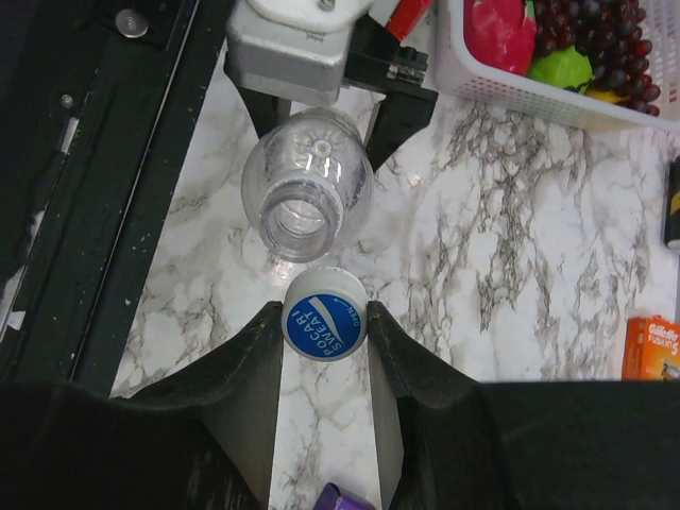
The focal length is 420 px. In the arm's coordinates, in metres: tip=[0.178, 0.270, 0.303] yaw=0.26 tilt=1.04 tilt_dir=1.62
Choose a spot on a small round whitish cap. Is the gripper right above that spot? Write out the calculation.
Small round whitish cap: at (324, 303)
Where the gripper would land: (325, 312)
Error right in the picture ≈ -0.006 m
Error up in the picture ≈ 0.003 m
Picture right, in the arm's axes = (cos(yaw), sin(yaw)) = (cos(0.26), sin(0.26)) = (0.966, 0.257)
Picture up, in the arm's axes = (-sin(yaw), cos(yaw)) = (-0.257, 0.966)
Move = error right × picture right + error up × picture up = -0.006 × (0.966, 0.257) + 0.003 × (-0.257, 0.966) = (-0.007, 0.001) m
New position = tip + move = (0.178, 0.270) + (-0.007, 0.001) = (0.171, 0.271) m
Distance to move = √((-0.007)² + 0.001²) = 0.007 m
Lined up (within 0.02 m)? 0.007 < 0.02, so yes
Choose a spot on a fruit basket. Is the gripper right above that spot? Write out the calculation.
Fruit basket: at (461, 74)
Where the gripper would land: (325, 312)
Error right in the picture ≈ 0.222 m
Error up in the picture ≈ 0.259 m
Picture right, in the arm's axes = (cos(yaw), sin(yaw)) = (cos(0.26), sin(0.26)) = (0.966, 0.257)
Picture up, in the arm's axes = (-sin(yaw), cos(yaw)) = (-0.257, 0.966)
Move = error right × picture right + error up × picture up = 0.222 × (0.966, 0.257) + 0.259 × (-0.257, 0.966) = (0.148, 0.307) m
New position = tip + move = (0.178, 0.270) + (0.148, 0.307) = (0.326, 0.577) m
Distance to move = √(0.148² + 0.307²) = 0.341 m
Lined up (within 0.02 m)? 0.341 ≥ 0.02, so no
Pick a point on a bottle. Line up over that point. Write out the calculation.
Bottle: at (308, 172)
Where the gripper would land: (325, 312)
Error right in the picture ≈ -0.007 m
Error up in the picture ≈ 0.052 m
Picture right, in the arm's axes = (cos(yaw), sin(yaw)) = (cos(0.26), sin(0.26)) = (0.966, 0.257)
Picture up, in the arm's axes = (-sin(yaw), cos(yaw)) = (-0.257, 0.966)
Move = error right × picture right + error up × picture up = -0.007 × (0.966, 0.257) + 0.052 × (-0.257, 0.966) = (-0.020, 0.048) m
New position = tip + move = (0.178, 0.270) + (-0.020, 0.048) = (0.158, 0.318) m
Distance to move = √((-0.020)² + 0.048²) = 0.052 m
Lined up to begin with (within 0.02 m)? 0.052 ≥ 0.02, so no
